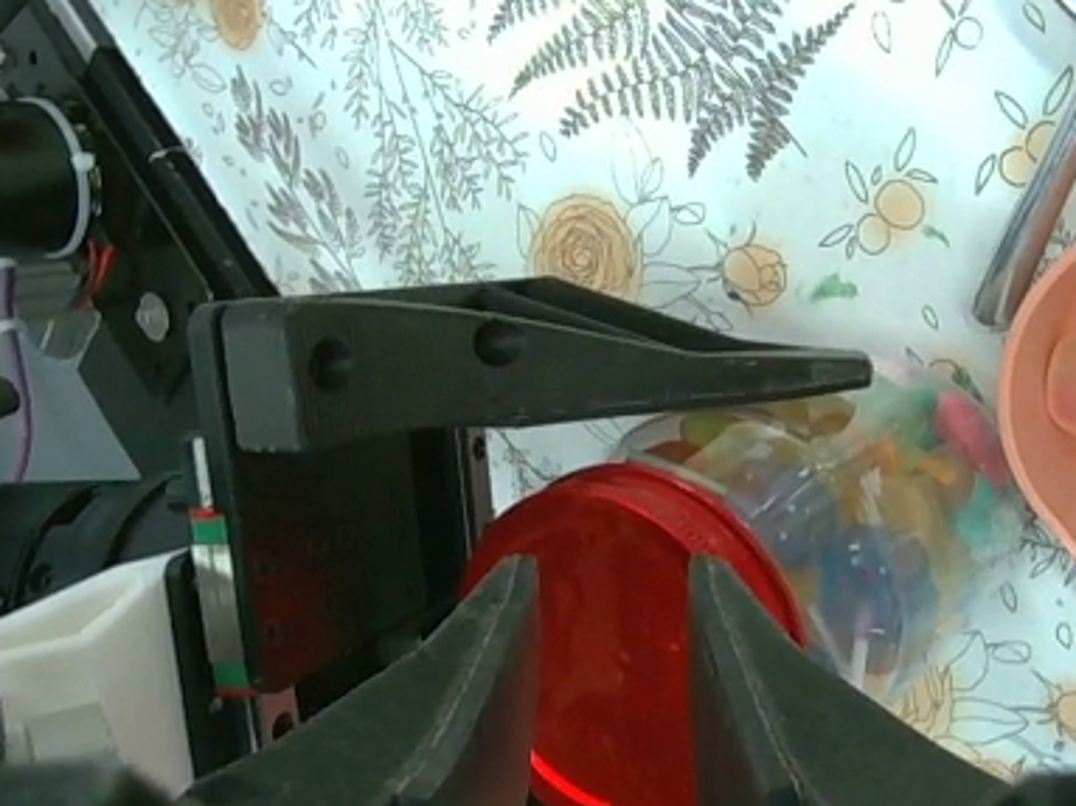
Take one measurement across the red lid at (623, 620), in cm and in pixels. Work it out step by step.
True span ≈ 6.2 cm
Edge pixels: (533, 789), (695, 487)
Span in pixels = √((695 − 533)² + (789 − 487)²) = 343 px
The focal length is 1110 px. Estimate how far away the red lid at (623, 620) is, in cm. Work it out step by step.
Depth = focal length × true span ÷ span in pixels = 1110 × 6.2 ÷ 343 = 20.1 cm
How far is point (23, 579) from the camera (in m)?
0.217
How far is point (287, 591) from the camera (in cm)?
17.6
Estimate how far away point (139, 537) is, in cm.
21.3
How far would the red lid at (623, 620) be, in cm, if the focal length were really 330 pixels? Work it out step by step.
Depth = focal length × true span ÷ span in pixels = 330 × 6.2 ÷ 343 = 6.0 cm
